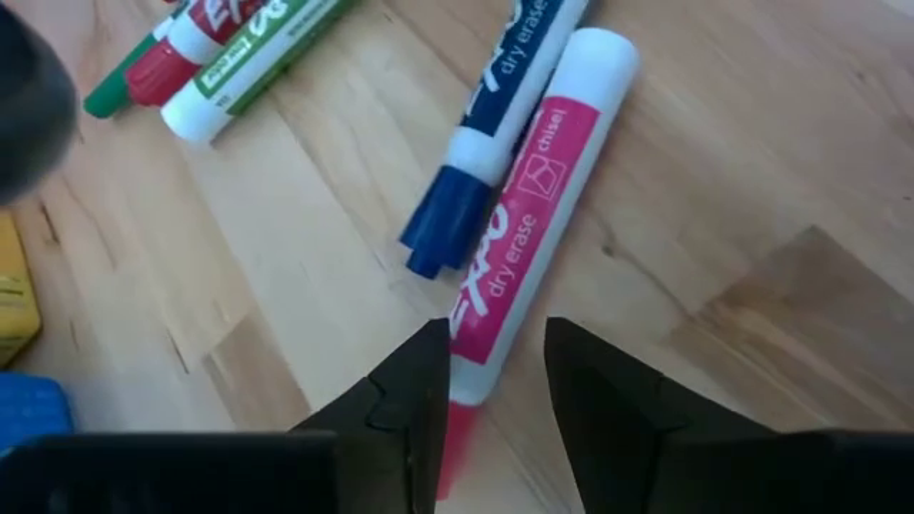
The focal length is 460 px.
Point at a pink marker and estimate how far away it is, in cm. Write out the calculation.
Pixel: (597, 63)
Endpoints: (480, 244), (543, 272)
Apparent size = sqrt((543 - 480)^2 + (272 - 244)^2) = 69 px
Physical size ≈ 1.6 cm
Depth = focal length * physical size / apparent size = 460 * 1.6 / 69 = 10.7 cm
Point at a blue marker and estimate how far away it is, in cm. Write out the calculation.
Pixel: (449, 216)
Endpoints: (463, 118), (515, 143)
Apparent size = sqrt((515 - 463)^2 + (143 - 118)^2) = 58 px
Physical size ≈ 1.4 cm
Depth = focal length * physical size / apparent size = 460 * 1.4 / 58 = 11.1 cm
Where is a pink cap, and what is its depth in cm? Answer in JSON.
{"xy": [160, 73], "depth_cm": 17.6}
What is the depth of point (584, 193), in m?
0.118
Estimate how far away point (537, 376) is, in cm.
11.6
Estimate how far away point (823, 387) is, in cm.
9.4
